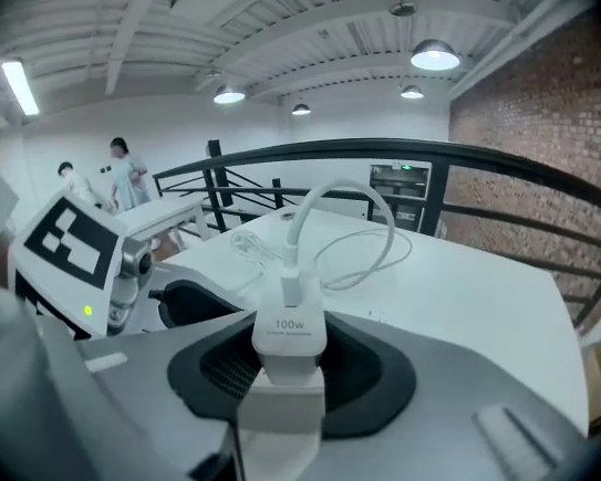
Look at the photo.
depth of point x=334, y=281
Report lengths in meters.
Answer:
0.267 metres.
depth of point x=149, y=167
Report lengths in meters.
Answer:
2.339 metres.
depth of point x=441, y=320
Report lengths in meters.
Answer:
0.175 metres.
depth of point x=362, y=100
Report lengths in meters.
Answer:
3.711 metres.
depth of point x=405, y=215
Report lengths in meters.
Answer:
4.763 metres.
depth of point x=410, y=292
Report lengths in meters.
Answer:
0.226 metres.
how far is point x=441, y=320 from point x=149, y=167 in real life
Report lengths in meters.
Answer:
4.038 metres.
